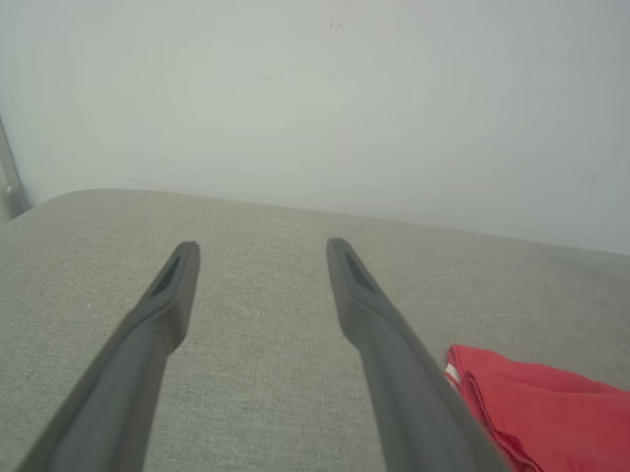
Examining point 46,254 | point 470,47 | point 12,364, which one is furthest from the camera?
point 470,47

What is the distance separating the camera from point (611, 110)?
23.37 inches

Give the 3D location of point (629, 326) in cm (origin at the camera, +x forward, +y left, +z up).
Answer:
(35.1, -32.0, -9.3)

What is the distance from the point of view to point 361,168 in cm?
64.3

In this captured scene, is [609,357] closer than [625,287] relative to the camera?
Yes

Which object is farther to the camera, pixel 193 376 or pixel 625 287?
pixel 625 287

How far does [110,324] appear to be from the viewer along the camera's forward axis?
246 millimetres

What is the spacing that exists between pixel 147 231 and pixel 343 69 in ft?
1.372

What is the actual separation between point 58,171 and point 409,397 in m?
0.864

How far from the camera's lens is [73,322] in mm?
241

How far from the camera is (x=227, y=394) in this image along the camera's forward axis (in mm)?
218

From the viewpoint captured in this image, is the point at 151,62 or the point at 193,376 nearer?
the point at 193,376

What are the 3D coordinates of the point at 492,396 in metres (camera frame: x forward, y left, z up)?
(0.228, -0.118, -0.107)

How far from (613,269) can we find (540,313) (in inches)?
8.54

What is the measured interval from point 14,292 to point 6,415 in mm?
129

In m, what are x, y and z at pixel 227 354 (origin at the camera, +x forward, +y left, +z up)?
(0.242, 0.067, -0.091)

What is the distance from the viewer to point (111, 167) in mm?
650

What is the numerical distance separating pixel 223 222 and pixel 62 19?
0.503 metres

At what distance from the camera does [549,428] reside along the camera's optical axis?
0.214 metres

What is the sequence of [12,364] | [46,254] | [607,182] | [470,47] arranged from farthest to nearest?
[607,182]
[470,47]
[46,254]
[12,364]

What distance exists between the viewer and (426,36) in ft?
1.727

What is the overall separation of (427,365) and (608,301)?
443 millimetres

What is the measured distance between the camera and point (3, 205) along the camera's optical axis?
63.4 cm
